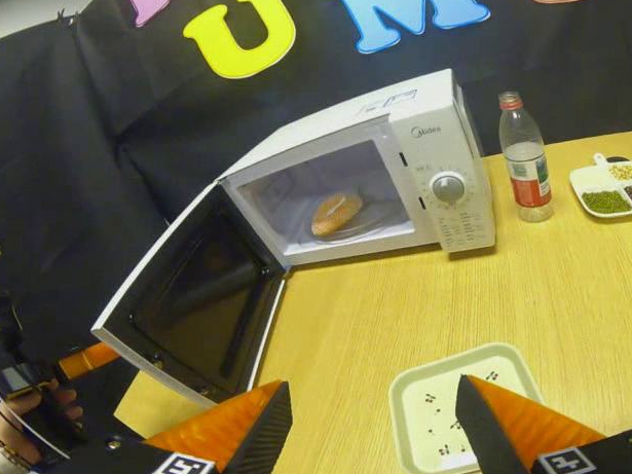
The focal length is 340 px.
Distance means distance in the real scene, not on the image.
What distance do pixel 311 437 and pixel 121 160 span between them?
113.4 centimetres

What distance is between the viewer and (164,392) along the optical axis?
542 mm

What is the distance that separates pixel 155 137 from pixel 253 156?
0.64 metres

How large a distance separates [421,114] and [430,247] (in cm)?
24.7

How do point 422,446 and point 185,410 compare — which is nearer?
point 422,446

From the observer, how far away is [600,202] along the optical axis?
0.34 metres

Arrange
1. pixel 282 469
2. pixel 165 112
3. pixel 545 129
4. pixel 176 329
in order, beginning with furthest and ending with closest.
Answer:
pixel 165 112 → pixel 545 129 → pixel 176 329 → pixel 282 469

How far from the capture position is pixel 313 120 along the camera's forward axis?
1.944 feet

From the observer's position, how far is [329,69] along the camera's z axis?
72.3cm

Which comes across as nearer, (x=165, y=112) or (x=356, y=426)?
(x=356, y=426)

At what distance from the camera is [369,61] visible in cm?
67.7

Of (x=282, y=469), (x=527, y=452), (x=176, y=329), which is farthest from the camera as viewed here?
(x=176, y=329)

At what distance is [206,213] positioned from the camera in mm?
501

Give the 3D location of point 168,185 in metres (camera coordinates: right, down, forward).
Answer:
(-0.521, -0.203, 1.058)

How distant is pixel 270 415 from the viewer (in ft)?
0.37

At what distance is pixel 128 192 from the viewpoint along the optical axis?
3.350 ft

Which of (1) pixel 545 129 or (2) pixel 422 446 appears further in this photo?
(1) pixel 545 129

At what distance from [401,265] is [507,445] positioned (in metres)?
0.43

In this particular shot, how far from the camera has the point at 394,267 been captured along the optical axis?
49.6 centimetres

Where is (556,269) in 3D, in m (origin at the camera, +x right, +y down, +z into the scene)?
(0.290, 0.044, 0.322)

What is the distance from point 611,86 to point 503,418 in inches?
32.82

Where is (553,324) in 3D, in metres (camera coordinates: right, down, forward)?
(0.246, 0.104, 0.270)

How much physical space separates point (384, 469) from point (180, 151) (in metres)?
1.07
